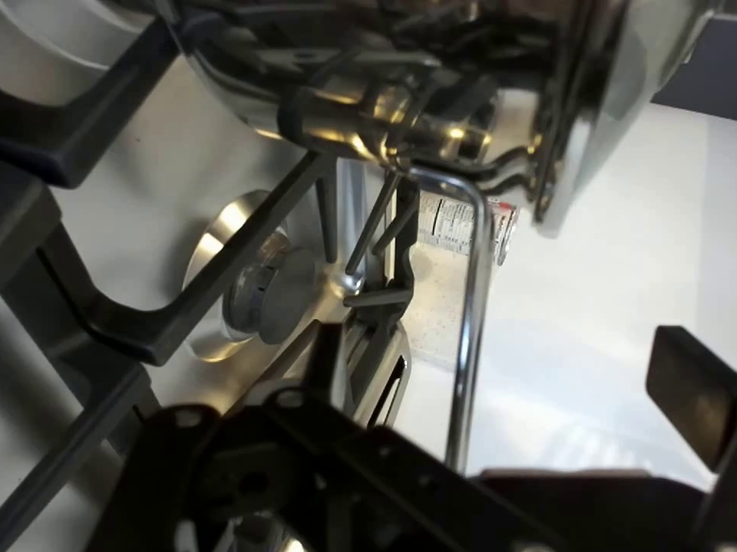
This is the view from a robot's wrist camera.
**Question:** pixel column 590, row 108 vs the silver pot near column 355, row 85, which is further away
**Answer:** the silver pot near column 355, row 85

**Question:** Estimate how far from the lens pixel column 733, row 527 is. A rough figure will do.
**Answer:** around 72 millimeters

**Question:** Depth-wise, which is further back, pixel column 484, row 520 or pixel column 232, row 481?
**Answer:** pixel column 232, row 481

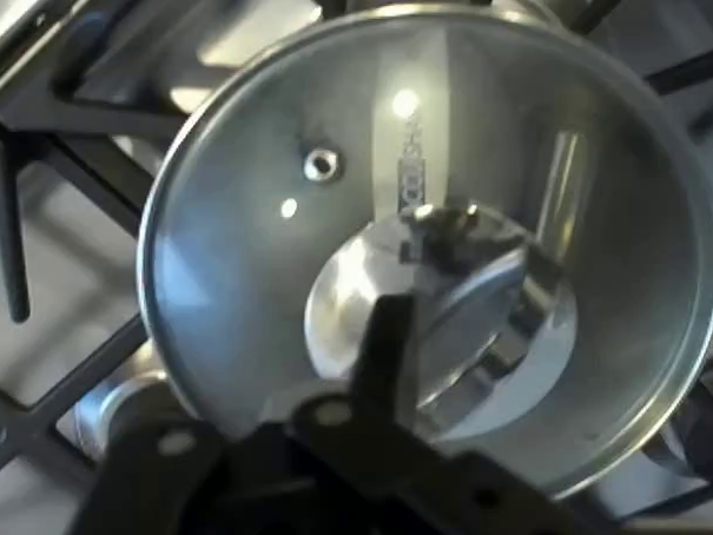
**Question:** pixel column 68, row 190 vs pixel column 566, row 209, which is further away
**Answer:** pixel column 68, row 190

**Question:** Estimate how far from the lens the metal loop handle near column 480, row 317 is. A rough figure will do.
**Answer:** around 225 millimeters

**Question:** Depth-wise, which is further back, pixel column 28, row 244 or pixel column 606, row 204?
**Answer:** pixel column 28, row 244

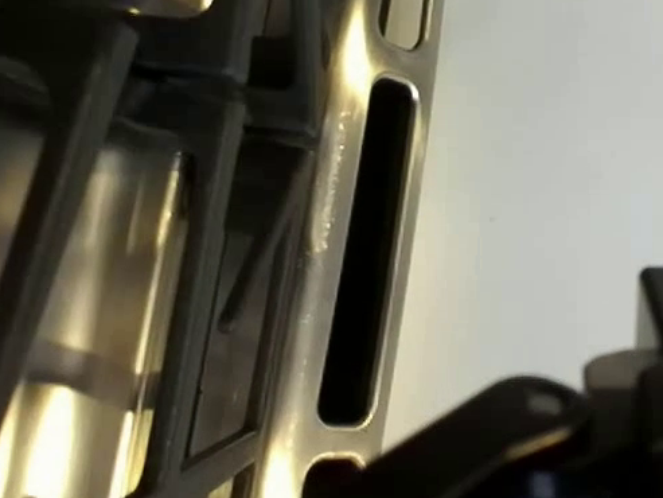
**Question:** pixel column 589, row 416 vs pixel column 112, row 493, which is further away
**Answer:** pixel column 112, row 493

**Question:** Estimate how far from the lens pixel column 488, row 53 is. A rough figure will do.
**Answer:** around 428 millimeters

**Question:** Depth-wise, which is further back, pixel column 428, row 280 or pixel column 199, row 345?
**Answer:** pixel column 428, row 280

